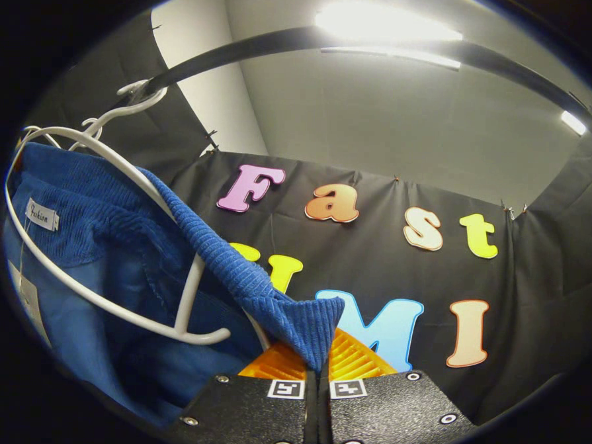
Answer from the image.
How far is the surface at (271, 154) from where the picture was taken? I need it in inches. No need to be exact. Maybe 112in.
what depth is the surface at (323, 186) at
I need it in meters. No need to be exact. I'd say 1.01m.
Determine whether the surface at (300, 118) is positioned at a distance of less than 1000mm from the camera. no
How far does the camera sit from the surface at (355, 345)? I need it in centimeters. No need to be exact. It's about 10cm away.
